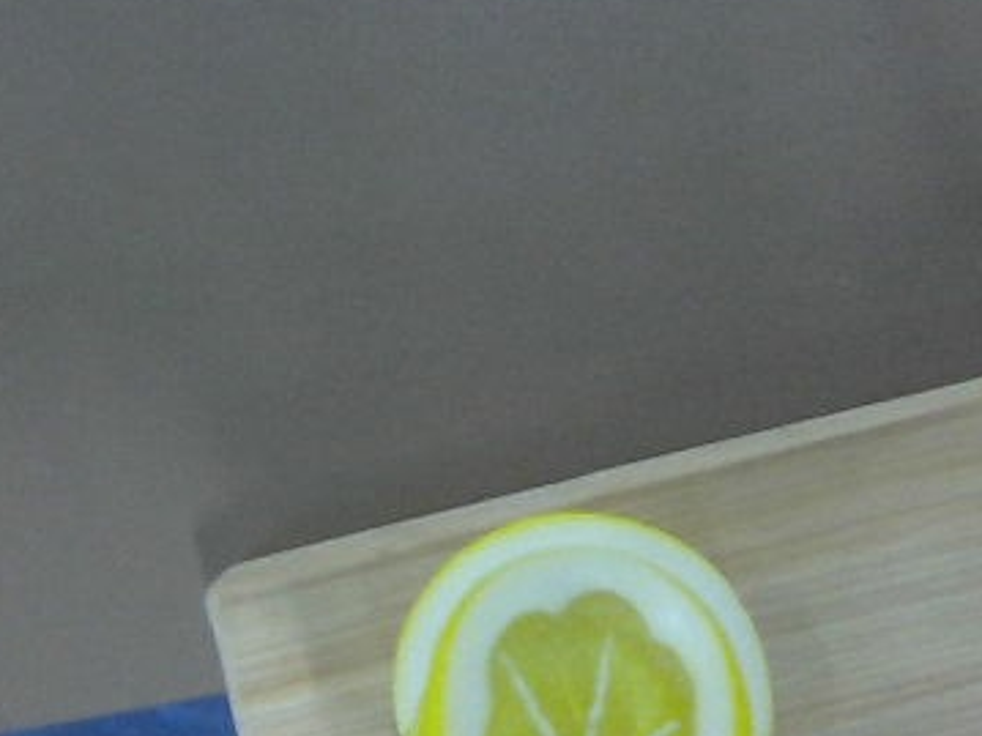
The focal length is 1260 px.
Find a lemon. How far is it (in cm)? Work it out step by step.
Pixel: (586, 715)
Endpoints: (392, 694), (770, 694)
Size in the image = 770 - 392 = 378 px
Real size ≈ 5.1 cm
Distance = focal length * real size / size in the image = 1260 * 5.1 / 378 = 17.0 cm
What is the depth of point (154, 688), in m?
0.228
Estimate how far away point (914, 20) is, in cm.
22.7
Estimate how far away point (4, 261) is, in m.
0.235
